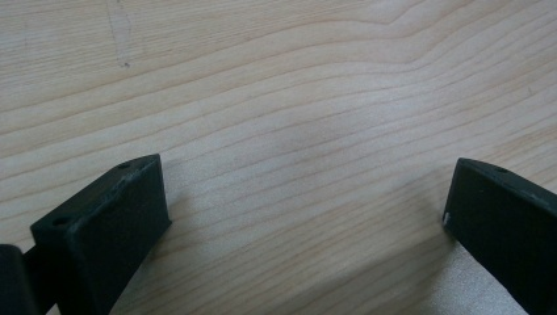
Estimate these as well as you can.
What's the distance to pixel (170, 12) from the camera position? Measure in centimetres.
Somewhere near 14.1 cm.

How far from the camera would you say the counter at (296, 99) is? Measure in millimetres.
Roughly 119 mm from the viewpoint.

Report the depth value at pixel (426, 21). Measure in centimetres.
Depth: 13.9 cm.

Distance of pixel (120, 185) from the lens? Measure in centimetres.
Estimated at 6.7 cm.

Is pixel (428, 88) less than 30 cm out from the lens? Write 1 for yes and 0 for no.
1

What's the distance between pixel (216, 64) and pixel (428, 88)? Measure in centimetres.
9.3 cm

